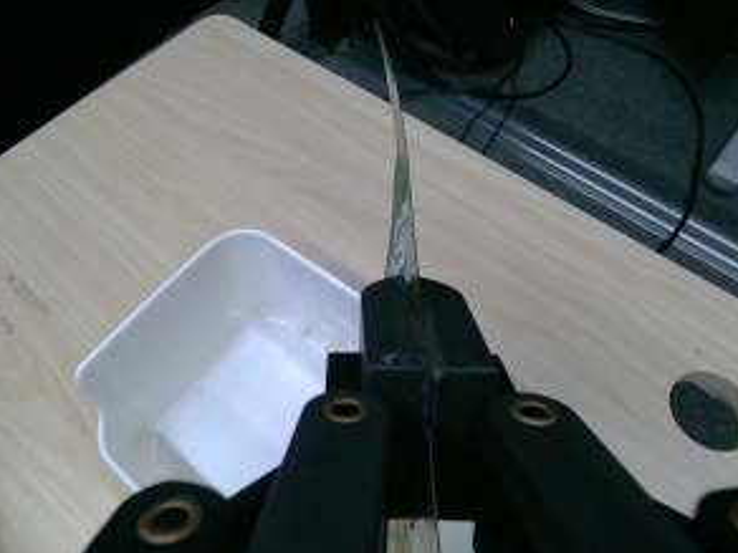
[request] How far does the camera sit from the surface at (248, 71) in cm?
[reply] 50.2 centimetres
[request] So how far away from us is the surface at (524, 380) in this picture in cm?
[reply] 35.2 centimetres
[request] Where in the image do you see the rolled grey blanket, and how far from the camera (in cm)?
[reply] I can't answer that: there isn't a rolled grey blanket in the photo.
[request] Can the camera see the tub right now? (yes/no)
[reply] yes
